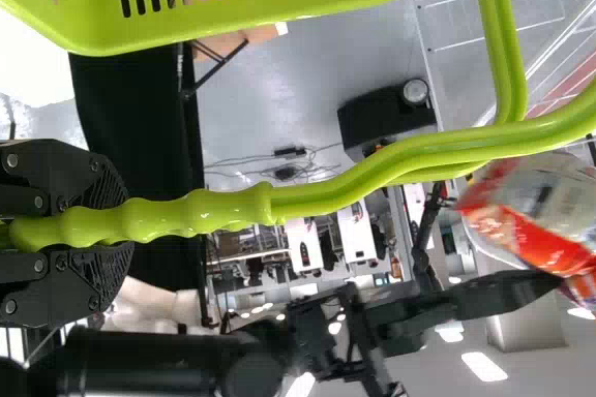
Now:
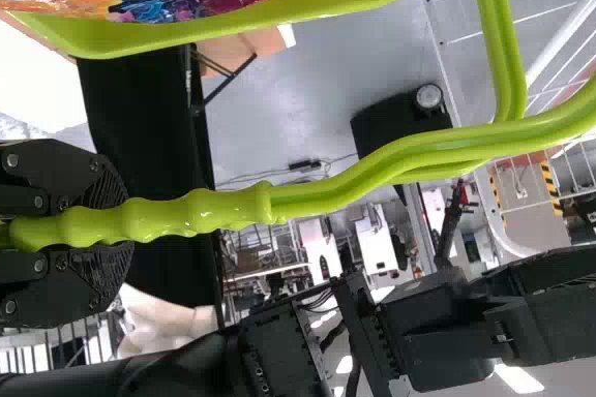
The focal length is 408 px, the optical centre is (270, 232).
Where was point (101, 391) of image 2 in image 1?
moved
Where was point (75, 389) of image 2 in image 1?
moved
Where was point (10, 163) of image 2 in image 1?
on the gripper
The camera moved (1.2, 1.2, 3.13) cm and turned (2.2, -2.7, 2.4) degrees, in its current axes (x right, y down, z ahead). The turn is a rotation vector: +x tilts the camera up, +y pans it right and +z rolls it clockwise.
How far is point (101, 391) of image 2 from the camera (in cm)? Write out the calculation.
In image 1: it moved, so can't triangulate
Depth: about 28.8 cm
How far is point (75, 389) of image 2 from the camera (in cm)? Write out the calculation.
In image 1: it moved, so can't triangulate
Depth: about 29.3 cm
